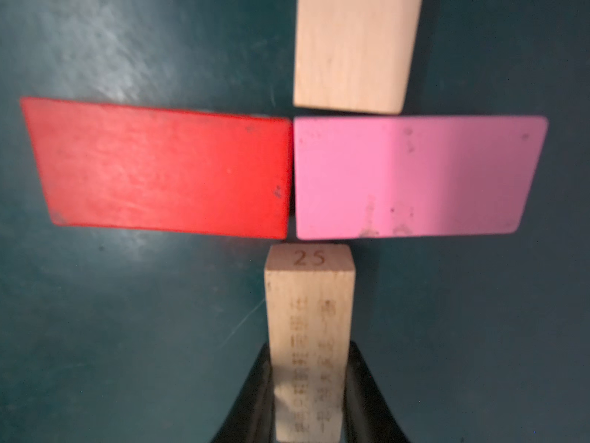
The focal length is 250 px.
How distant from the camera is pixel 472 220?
0.227ft

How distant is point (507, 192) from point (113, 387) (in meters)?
0.159

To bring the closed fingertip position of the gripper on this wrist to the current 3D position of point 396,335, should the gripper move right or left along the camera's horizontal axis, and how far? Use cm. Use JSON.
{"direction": "right", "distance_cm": 4.0}

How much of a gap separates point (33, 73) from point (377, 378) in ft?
0.505

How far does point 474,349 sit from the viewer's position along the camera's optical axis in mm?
108

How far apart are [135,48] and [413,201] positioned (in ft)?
0.272

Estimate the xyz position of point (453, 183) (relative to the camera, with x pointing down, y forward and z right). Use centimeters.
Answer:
(-0.9, 6.5, 4.2)

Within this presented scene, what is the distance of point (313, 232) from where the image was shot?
68 millimetres

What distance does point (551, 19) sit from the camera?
0.066 metres

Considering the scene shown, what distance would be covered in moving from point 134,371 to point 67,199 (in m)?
0.076

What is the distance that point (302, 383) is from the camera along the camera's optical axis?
8.3cm

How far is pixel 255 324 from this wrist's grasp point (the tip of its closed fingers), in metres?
0.022

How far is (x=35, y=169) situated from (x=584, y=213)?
0.183 metres

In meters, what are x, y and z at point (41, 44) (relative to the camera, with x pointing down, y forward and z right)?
(-0.043, 0.065, -0.065)

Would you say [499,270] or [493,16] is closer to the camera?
[493,16]

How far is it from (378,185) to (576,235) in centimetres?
8.9

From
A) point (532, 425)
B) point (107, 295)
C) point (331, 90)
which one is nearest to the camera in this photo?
point (331, 90)

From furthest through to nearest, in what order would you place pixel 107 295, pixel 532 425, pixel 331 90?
pixel 532 425, pixel 107 295, pixel 331 90

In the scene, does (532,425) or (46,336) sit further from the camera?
(532,425)

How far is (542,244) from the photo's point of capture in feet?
0.298

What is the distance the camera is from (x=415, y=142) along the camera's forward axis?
6.1 cm

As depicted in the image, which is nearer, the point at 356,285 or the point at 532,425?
the point at 356,285

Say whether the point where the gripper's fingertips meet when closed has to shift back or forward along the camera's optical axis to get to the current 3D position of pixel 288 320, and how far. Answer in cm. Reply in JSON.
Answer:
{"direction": "back", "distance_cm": 2.2}

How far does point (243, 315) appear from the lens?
9.6 cm

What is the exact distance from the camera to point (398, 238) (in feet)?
0.285

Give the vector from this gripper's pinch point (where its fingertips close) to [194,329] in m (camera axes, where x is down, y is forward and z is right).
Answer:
(-0.011, 0.002, -0.042)

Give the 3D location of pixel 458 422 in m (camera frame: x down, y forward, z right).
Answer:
(0.094, 0.124, 0.083)
